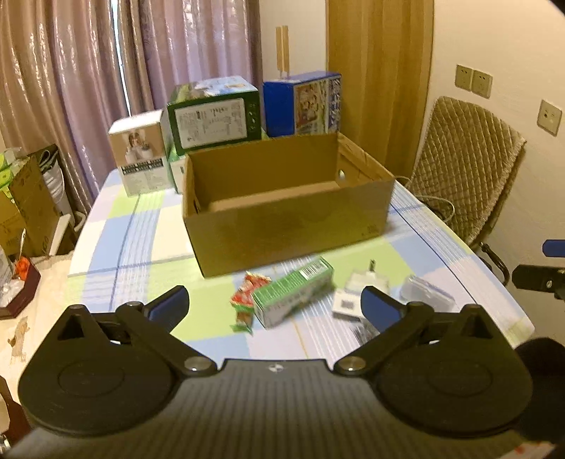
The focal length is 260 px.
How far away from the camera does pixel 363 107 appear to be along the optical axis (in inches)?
33.79

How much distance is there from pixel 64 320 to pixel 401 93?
44.30 inches

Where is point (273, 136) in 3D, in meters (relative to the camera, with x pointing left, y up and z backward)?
(0.008, 0.231, -0.663)

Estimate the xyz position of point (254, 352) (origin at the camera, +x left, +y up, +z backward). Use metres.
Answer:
(0.029, -0.167, -0.315)

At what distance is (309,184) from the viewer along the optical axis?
615 millimetres

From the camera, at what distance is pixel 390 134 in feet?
3.18

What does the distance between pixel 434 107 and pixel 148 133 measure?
3.263 ft

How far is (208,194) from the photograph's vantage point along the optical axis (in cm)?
55.6

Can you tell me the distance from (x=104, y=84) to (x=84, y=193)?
716 millimetres

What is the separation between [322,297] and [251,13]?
152.8cm

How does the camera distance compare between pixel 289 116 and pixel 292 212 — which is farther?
pixel 289 116

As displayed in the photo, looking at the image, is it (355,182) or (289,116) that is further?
(289,116)

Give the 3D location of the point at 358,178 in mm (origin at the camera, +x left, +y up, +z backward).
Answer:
(-167, 94, -510)

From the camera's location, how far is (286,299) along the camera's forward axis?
0.33m

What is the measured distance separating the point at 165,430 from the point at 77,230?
1748 mm

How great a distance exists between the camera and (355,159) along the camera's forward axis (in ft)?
1.65

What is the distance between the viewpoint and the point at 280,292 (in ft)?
1.07

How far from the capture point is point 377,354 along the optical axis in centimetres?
6.3

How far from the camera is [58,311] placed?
613mm

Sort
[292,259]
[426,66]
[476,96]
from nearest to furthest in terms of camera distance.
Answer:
[292,259], [476,96], [426,66]

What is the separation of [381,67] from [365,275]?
0.81 m

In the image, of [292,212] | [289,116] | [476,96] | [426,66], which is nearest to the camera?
[292,212]

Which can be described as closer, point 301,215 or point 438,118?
point 301,215
